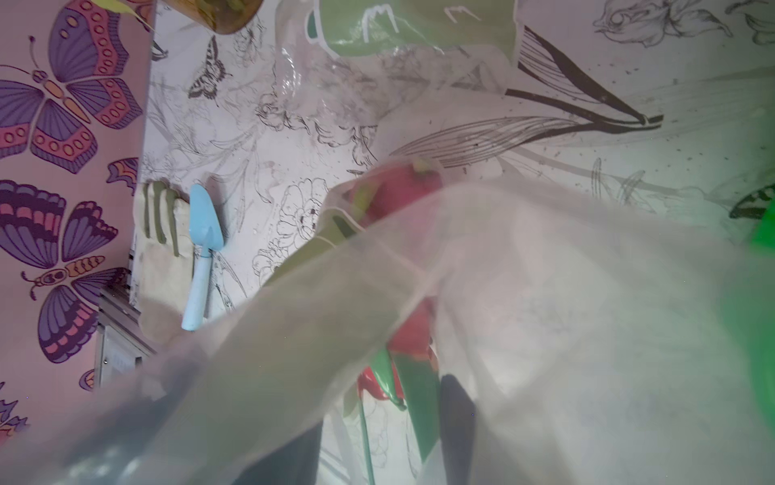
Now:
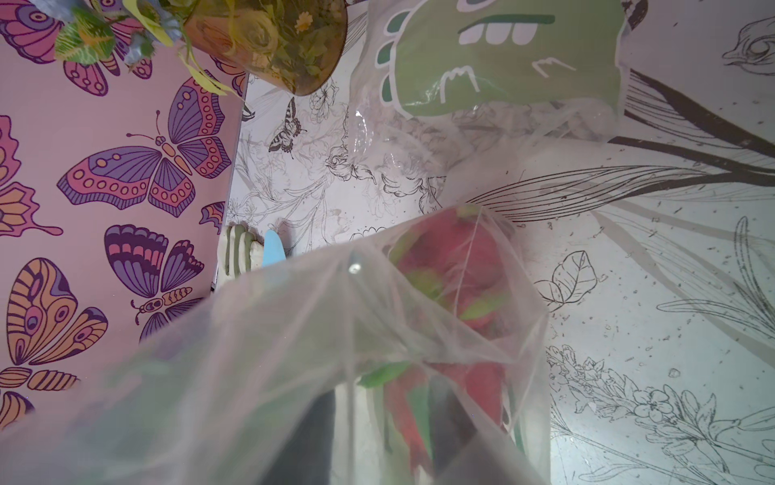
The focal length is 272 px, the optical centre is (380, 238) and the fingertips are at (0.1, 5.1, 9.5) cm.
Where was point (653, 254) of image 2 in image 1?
[539, 190]
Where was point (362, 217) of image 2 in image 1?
[296, 168]
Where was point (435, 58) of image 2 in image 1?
out of view
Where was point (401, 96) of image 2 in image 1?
[326, 33]
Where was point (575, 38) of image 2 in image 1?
out of view
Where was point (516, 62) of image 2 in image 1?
[430, 6]
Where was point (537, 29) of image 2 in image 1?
out of view
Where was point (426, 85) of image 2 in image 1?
[349, 22]
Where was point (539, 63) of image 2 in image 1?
[451, 10]
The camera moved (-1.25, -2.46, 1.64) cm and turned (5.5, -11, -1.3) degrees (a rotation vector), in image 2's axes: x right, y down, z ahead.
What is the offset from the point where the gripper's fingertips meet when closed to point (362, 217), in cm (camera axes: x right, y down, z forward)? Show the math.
In image 1: (296, 168)
Lens distortion: small, but non-square pixels can throw off triangulation
Depth ≈ 34.6 cm
Right of the camera ≈ -2.3 cm
Down from the camera ≈ -2.5 cm
From the fingertips = (right, down, depth) - fingertips = (-2.3, -2.5, 34.6) - (0.1, 5.1, 9.5) = (-2.4, -7.6, 25.1) cm
Would closing now pinch that exact spot? no
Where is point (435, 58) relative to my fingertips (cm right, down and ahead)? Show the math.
In image 1: out of view, so can't triangulate
Depth ≈ 19.0 cm
Right of the camera ≈ 3.9 cm
Down from the camera ≈ -11.7 cm
From the fingertips = (right, down, depth) - fingertips = (3.9, -11.7, 19.0) - (0.1, 5.1, 9.5) = (3.8, -16.8, 9.5) cm
Would closing now pinch that exact spot? no
